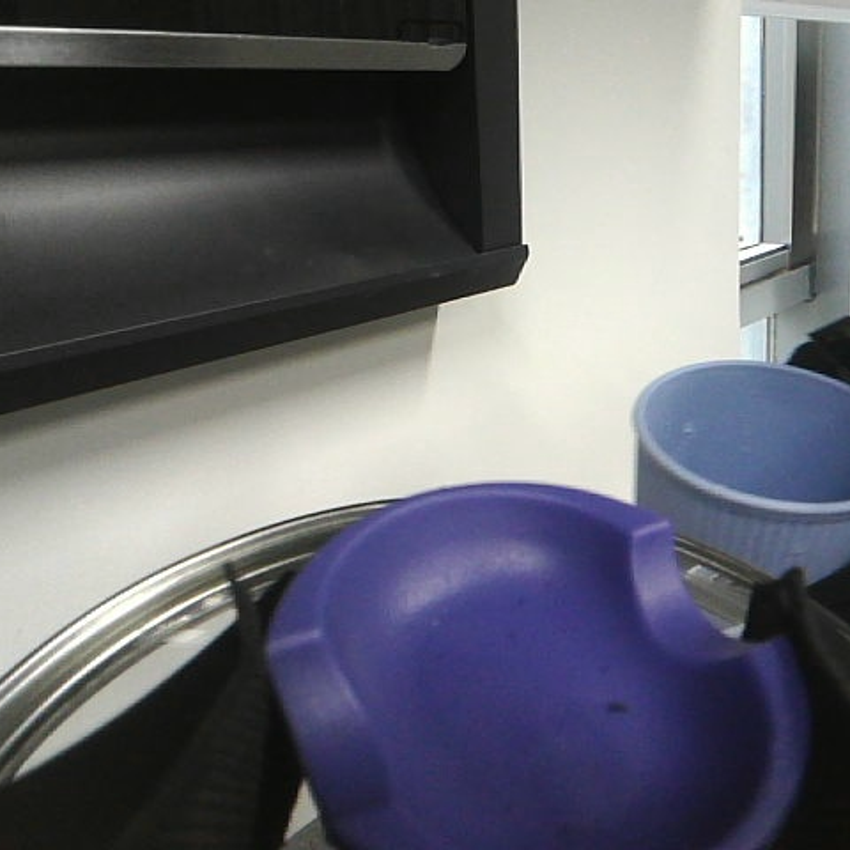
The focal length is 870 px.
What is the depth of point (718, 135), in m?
0.76
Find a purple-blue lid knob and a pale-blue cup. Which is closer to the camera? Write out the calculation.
Purple-blue lid knob: pixel (540, 673), depth ≈ 9.9 cm
Pale-blue cup: pixel (767, 463), depth ≈ 31.4 cm
Compare the depths: 9.9 < 31.4
Answer: purple-blue lid knob
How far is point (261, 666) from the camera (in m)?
0.09
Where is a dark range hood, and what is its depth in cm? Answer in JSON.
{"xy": [200, 179], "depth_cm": 40.0}
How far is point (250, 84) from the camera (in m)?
0.42
